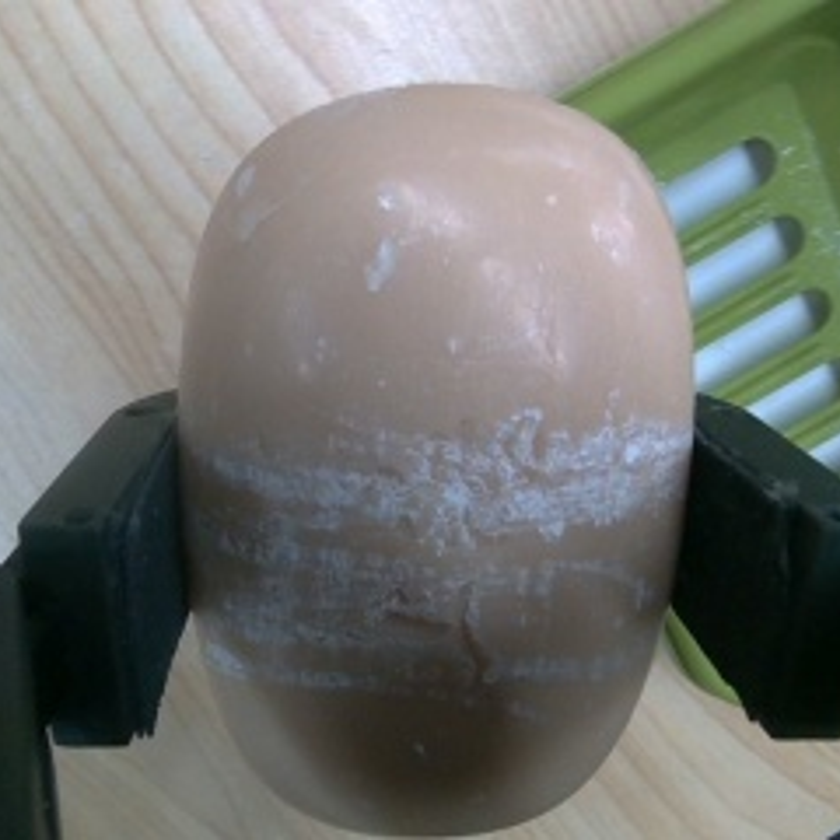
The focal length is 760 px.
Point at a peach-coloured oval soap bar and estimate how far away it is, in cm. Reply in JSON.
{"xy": [435, 372], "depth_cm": 7.2}
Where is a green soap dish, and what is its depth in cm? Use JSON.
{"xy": [810, 117], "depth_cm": 15.3}
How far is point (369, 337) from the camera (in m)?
0.07
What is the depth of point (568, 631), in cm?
8.1
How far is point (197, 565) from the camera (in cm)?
8.8
